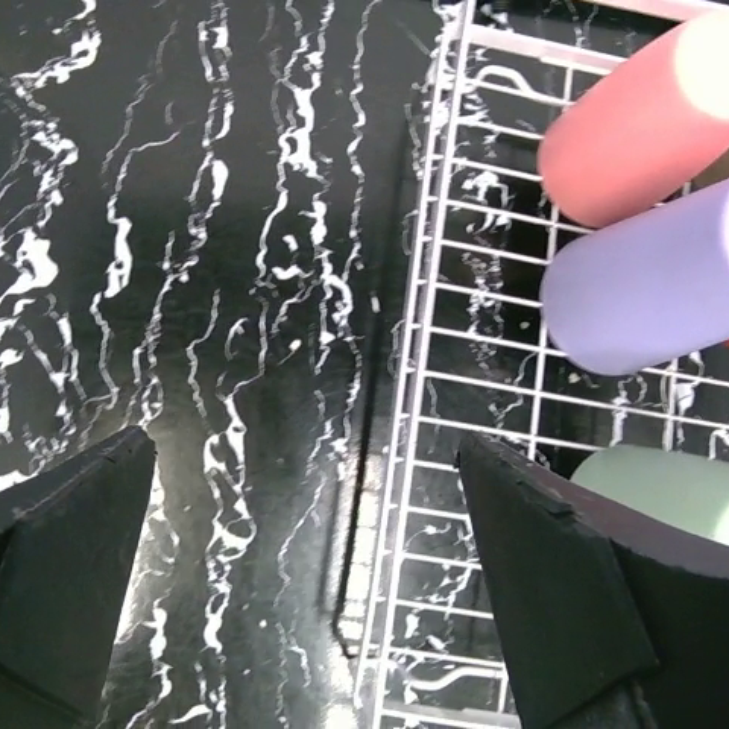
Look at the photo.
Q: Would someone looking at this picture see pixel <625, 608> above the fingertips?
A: no
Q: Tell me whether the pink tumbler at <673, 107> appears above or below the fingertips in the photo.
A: above
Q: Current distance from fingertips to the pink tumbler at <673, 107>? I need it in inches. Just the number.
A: 9.7
